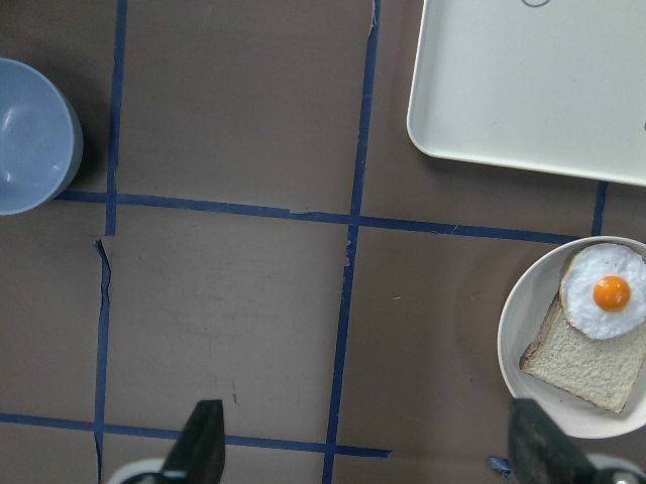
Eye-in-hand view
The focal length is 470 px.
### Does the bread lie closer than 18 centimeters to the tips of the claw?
no

